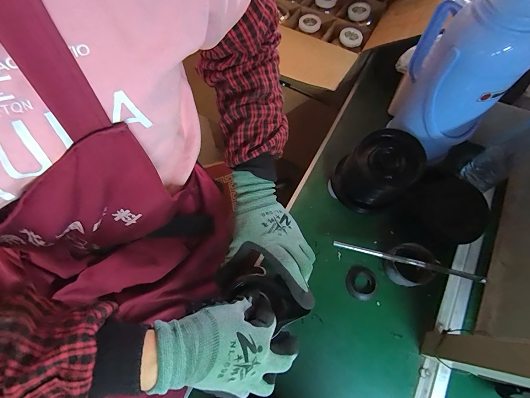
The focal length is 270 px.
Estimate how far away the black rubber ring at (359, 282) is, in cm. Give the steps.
Edges: (360, 265), (360, 300)
Actual size ~ 6.5 cm
Apparent size = 300 - 265 = 35 px
Depth = focal length * actual size / apparent size = 270 * 6.5 / 35 = 50.1 cm
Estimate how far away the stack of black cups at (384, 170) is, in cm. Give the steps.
Edges: (343, 205), (415, 137)
Actual size ~ 19.3 cm
Apparent size = sqrt((415 - 343)**2 + (205 - 137)**2) = 99 px
Depth = focal length * actual size / apparent size = 270 * 19.3 / 99 = 52.6 cm
